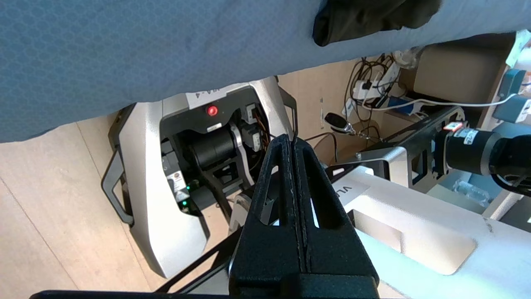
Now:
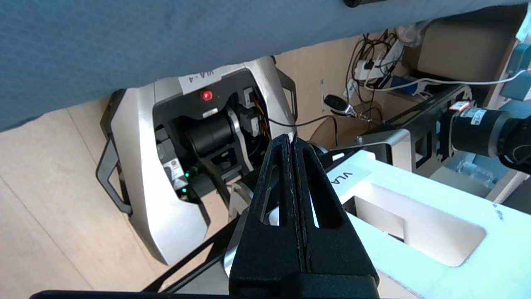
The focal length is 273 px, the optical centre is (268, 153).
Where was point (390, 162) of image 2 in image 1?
[388, 178]
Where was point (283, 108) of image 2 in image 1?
[284, 124]
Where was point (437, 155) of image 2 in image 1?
[432, 173]
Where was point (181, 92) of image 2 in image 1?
[188, 107]
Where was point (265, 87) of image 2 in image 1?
[267, 104]
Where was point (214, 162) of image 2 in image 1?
[215, 175]
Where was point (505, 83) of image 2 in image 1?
[497, 105]
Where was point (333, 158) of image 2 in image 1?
[334, 172]
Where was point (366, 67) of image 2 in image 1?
[364, 87]
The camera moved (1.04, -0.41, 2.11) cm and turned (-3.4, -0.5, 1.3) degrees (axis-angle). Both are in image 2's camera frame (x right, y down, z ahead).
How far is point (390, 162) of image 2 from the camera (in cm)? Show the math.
Same point in image 1: (388, 178)
Lens distortion: small
Without the rotation = (388, 178) rotated by (3.4, 0.5, -1.3) degrees = (391, 159)
Parallax in y = 159 - 162 = -3 px, too small to triangulate
Estimated depth ≈ 44.3 cm
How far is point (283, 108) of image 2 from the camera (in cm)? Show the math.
Same point in image 1: (284, 124)
Lens distortion: small
Without the rotation = (284, 124) rotated by (3.4, 0.5, -1.3) degrees = (286, 107)
Parallax in x = 286 - 283 = 3 px, too small to triangulate
Estimated depth ≈ 81.5 cm
